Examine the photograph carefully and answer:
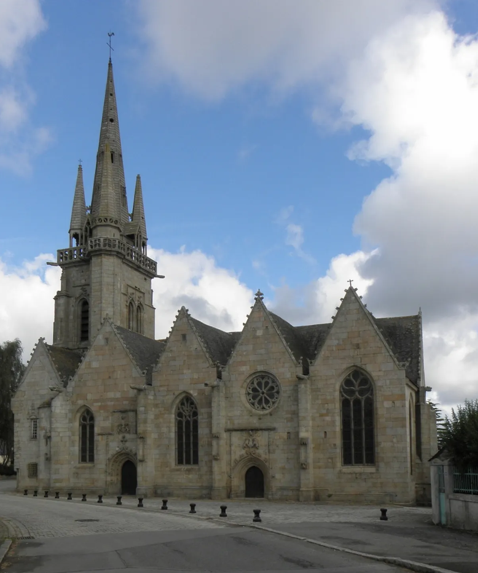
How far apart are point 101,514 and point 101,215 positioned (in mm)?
39491

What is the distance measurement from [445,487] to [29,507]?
702 inches

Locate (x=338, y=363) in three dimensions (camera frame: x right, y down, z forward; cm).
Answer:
(523, 407, 3578)

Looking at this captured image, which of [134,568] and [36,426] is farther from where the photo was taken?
[36,426]

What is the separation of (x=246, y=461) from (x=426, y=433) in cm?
970

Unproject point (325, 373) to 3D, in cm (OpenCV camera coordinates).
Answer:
(460, 459, 3594)

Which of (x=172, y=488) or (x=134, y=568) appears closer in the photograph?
(x=134, y=568)

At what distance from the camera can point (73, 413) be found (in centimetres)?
4243

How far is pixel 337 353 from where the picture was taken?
1414 inches

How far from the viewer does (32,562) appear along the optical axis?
1531 centimetres

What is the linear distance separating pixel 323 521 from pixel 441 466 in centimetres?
457

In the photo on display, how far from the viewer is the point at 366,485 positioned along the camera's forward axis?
1336 inches

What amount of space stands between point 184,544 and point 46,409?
27.7m

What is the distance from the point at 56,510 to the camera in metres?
28.1

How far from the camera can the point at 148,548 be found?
1719 cm

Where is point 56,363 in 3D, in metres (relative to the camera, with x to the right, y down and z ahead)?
(-12.22, 5.16, 45.44)

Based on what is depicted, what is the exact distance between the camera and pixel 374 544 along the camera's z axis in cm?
1825

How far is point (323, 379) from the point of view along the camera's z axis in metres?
35.9

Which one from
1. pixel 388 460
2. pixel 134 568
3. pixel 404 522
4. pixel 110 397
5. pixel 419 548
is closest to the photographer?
pixel 134 568

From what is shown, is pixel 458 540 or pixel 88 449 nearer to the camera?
pixel 458 540

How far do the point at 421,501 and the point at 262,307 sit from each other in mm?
13080

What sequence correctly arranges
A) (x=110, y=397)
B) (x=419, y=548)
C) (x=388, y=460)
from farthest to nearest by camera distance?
(x=110, y=397) > (x=388, y=460) > (x=419, y=548)

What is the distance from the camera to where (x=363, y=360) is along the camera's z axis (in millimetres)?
35217
